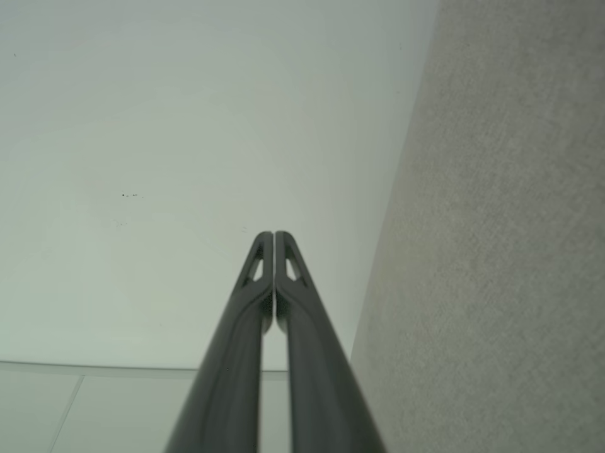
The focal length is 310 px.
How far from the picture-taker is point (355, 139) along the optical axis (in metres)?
0.581

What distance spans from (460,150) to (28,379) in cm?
113.4

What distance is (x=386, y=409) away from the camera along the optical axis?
0.394 metres

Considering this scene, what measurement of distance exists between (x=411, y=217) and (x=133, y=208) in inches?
22.00

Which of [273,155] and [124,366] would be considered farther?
[124,366]

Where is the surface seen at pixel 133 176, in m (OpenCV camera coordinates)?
(-0.342, -0.103, 0.593)

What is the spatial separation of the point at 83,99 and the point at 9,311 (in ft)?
2.109

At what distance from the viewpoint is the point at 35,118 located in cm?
50.8

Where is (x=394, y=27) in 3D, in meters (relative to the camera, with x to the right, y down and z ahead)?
(0.143, -0.310, 0.483)

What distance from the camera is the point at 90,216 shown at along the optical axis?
0.622 m

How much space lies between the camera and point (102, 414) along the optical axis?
0.733 m

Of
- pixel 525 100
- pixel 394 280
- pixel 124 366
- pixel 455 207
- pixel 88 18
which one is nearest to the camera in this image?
pixel 525 100

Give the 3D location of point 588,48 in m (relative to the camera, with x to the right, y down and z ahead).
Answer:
(0.124, -0.077, 0.138)

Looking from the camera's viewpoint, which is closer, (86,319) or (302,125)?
(302,125)

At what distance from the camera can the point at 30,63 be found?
456 mm

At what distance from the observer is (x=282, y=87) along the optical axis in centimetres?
52.3

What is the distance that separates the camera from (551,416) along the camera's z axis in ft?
0.521

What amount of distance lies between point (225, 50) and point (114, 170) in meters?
0.322

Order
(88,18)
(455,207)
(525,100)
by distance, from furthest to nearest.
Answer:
1. (88,18)
2. (455,207)
3. (525,100)

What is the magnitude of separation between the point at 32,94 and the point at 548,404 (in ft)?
2.472

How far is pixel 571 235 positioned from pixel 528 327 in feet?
0.181

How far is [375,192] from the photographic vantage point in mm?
641

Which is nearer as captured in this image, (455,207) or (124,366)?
(455,207)
